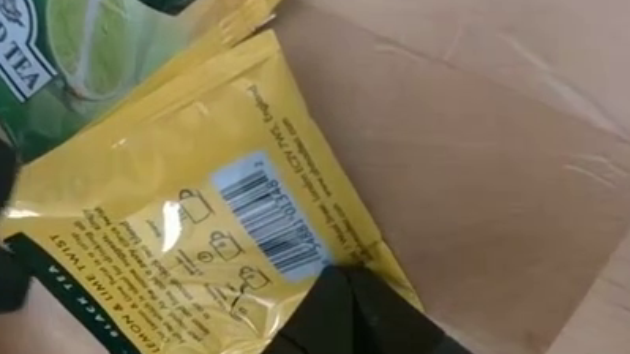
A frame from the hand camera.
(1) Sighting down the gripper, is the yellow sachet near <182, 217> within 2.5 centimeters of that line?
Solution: no
